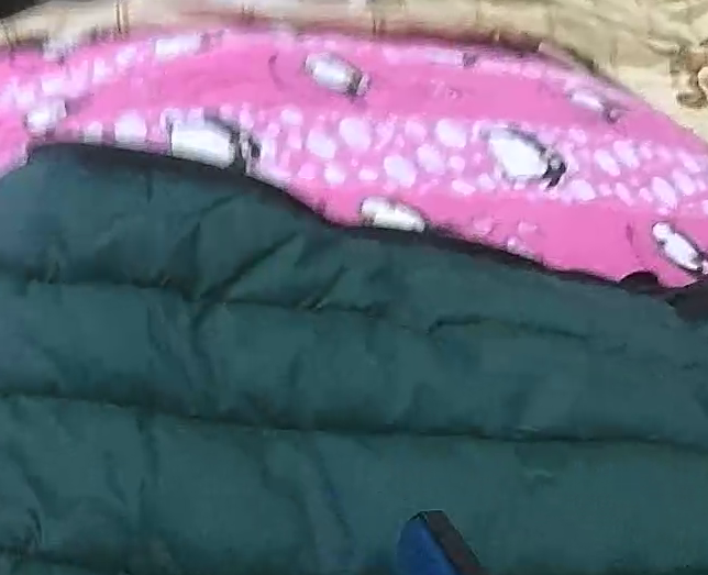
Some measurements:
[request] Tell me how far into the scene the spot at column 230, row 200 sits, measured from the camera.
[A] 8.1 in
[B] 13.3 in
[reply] A
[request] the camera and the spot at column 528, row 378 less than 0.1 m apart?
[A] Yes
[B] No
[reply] B
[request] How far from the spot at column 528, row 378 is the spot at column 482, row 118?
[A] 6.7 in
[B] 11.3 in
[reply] B
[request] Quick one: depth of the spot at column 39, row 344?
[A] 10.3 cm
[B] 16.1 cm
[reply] B
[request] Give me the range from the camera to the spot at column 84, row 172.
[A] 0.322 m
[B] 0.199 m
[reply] B
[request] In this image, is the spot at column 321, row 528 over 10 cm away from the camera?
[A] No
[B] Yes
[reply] B
